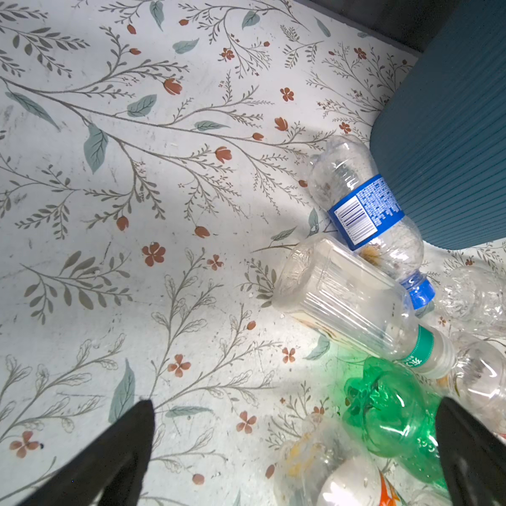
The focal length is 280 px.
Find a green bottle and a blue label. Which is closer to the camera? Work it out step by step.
Green bottle: at (390, 413), depth ≈ 19.4 cm
Blue label: at (367, 211), depth ≈ 23.7 cm
Compare the depths: 19.4 < 23.7
Closer: green bottle
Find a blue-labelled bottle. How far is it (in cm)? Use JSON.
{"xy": [348, 187], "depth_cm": 23.9}
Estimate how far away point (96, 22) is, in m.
0.249
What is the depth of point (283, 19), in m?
0.340
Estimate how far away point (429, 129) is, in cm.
25.3
